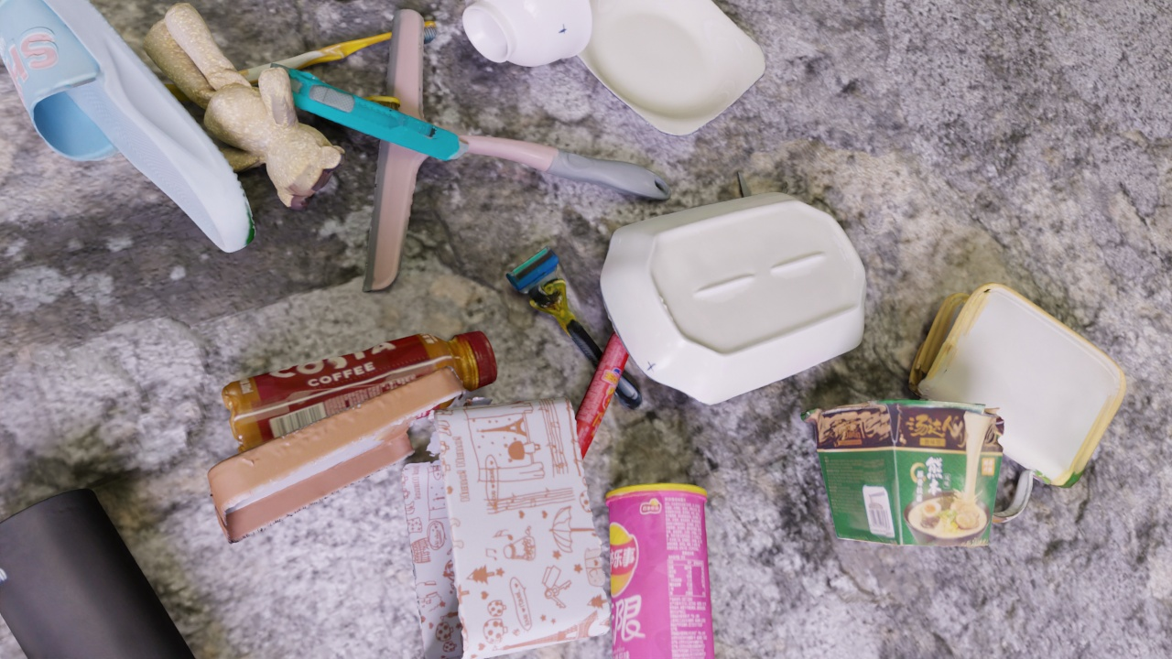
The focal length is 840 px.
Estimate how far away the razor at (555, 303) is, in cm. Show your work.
Opposite edges: (530, 258), (634, 409)
True size across the view: about 14.1 cm
Size in the image = sqrt((634 - 530)^2 + (409 - 258)^2) = 183 px
Distance = focal length * true size / size in the image = 840 * 14.1 / 183 = 64.7 cm
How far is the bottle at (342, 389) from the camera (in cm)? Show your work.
Opposite edges: (230, 421), (493, 349)
True size across the view: about 18.3 cm
Size in the image = sqrt((493 - 230)^2 + (421 - 349)^2) = 273 px
Distance = focal length * true size / size in the image = 840 * 18.3 / 273 = 56.3 cm
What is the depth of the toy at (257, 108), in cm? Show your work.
Opposite edges: (171, 6), (315, 193)
True size across the view: about 16.7 cm
Size in the image = sqrt((315 - 171)^2 + (193 - 6)^2) = 236 px
Distance = focal length * true size / size in the image = 840 * 16.7 / 236 = 59.4 cm
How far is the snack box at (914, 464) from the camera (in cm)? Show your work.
Opposite edges: (817, 454), (1002, 454)
True size across the view: about 14.1 cm
Size in the image = 1002 - 817 = 185 px
Distance = focal length * true size / size in the image = 840 * 14.1 / 185 = 64.0 cm
